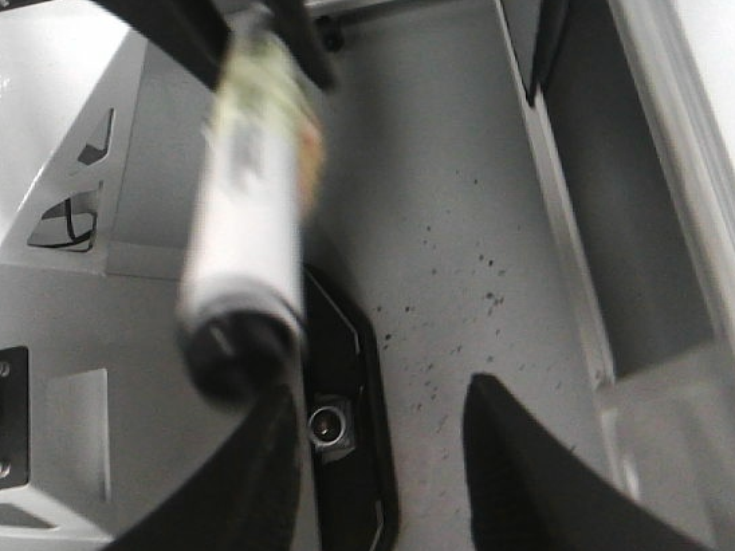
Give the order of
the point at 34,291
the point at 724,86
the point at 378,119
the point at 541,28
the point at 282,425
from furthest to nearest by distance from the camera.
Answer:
the point at 378,119 → the point at 541,28 → the point at 34,291 → the point at 724,86 → the point at 282,425

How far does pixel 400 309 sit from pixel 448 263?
4.47 inches

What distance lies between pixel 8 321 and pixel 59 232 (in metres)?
0.084

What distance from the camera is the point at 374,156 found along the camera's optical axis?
1184 millimetres

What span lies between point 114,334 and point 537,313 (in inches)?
27.50

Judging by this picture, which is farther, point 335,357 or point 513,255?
point 513,255

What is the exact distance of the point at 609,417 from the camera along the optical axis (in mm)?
609

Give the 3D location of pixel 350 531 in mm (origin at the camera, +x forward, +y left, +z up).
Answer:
(895, 22, -341)

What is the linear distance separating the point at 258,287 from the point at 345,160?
3.659 ft

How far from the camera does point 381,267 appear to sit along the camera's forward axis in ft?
3.708

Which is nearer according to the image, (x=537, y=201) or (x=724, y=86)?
(x=724, y=86)

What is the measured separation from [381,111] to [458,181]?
0.199 meters

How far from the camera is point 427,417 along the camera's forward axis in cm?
105.6

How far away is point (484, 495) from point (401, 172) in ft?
3.576

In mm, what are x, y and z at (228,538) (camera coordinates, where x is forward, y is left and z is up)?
(71, 15, -28)

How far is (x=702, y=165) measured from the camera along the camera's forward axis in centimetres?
24.1

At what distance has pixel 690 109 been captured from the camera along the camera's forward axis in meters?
0.245

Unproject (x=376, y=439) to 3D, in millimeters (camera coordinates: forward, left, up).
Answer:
(957, -13, -235)

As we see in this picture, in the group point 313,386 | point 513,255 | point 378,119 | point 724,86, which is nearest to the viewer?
point 724,86

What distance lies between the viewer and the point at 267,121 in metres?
0.120

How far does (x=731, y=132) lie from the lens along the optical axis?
0.765ft

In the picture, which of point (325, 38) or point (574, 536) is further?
point (325, 38)

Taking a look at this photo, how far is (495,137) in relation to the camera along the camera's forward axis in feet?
3.805
